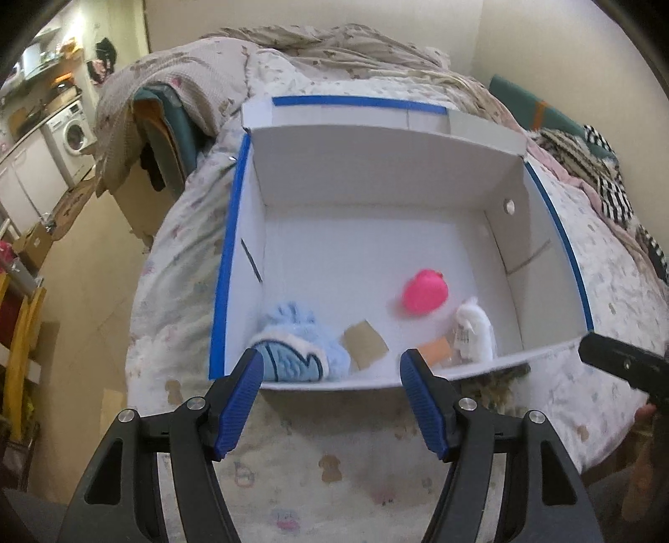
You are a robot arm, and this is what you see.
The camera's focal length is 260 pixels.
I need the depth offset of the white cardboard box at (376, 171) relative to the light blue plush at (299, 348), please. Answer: 3.5 inches more distance.
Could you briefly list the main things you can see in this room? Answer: Gripper, open box with small items, bed, washing machine
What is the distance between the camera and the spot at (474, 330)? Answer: It's roughly 9.1 inches from the lens.
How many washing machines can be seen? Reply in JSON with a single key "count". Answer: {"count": 1}
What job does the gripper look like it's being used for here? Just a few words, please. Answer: Picking up or sorting small items
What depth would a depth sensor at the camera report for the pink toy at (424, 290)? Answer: It's about 9.7 inches away.
